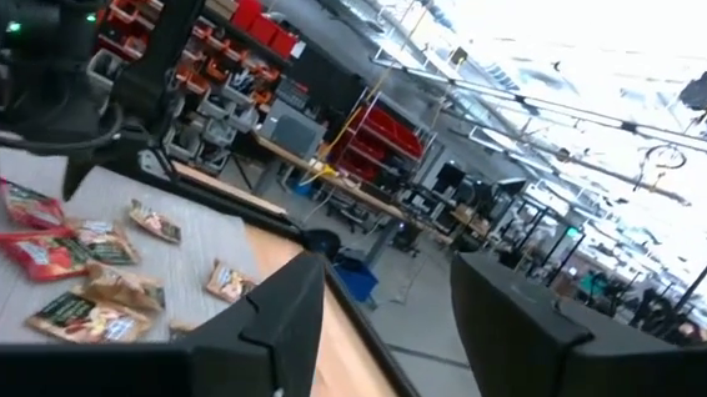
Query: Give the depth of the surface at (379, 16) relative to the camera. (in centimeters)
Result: The depth is 487.0 centimeters.
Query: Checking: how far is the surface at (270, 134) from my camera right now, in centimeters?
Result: It's 237.9 centimeters away.
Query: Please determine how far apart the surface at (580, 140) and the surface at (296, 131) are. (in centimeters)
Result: Straight line: 427.7 centimeters.
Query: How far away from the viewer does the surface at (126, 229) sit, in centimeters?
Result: It's 49.3 centimeters away.
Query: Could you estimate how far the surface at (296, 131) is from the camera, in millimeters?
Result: About 2409 millimeters.
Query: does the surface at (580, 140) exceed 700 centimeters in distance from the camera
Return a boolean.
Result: false
